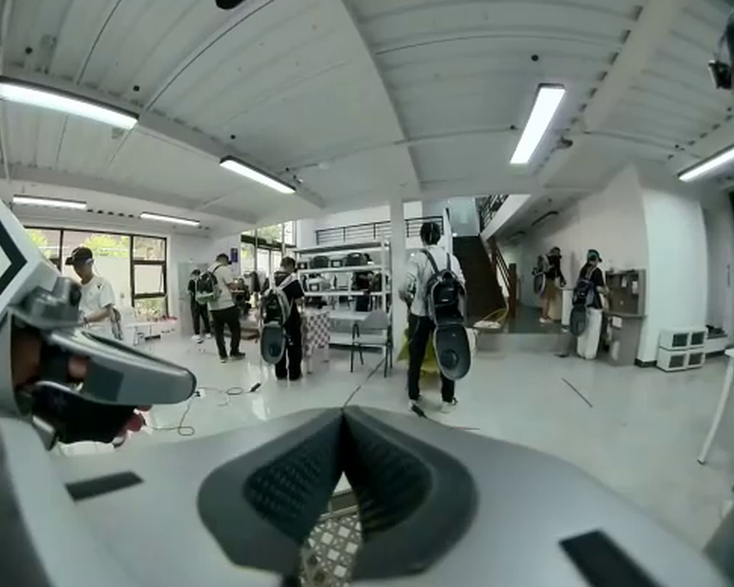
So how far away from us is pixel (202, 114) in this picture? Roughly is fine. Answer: 5ft
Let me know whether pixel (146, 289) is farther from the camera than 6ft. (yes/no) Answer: Yes
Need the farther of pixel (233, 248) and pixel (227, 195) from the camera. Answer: Pixel (233, 248)
